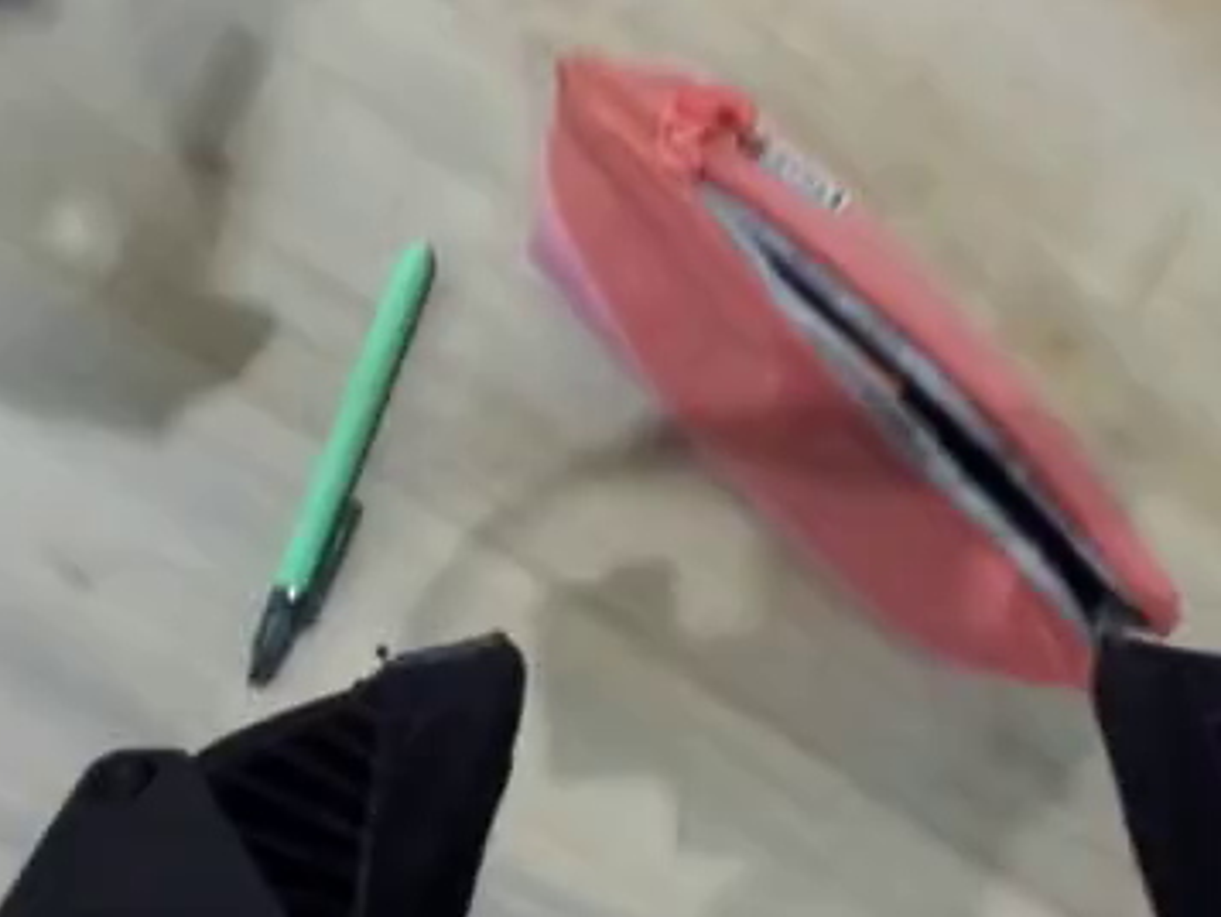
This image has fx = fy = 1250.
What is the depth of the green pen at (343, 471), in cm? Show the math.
True size: about 14.1 cm
Opposite edges: (269, 679), (426, 244)
Size in pixels = sqrt((426 - 269)^2 + (679 - 244)^2) = 462 px
Distance from the camera = focal length * true size / size in pixels = 1250 * 14.1 / 462 = 38.1 cm
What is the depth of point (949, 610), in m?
0.354
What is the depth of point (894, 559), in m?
0.353
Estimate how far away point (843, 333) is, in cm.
31.1
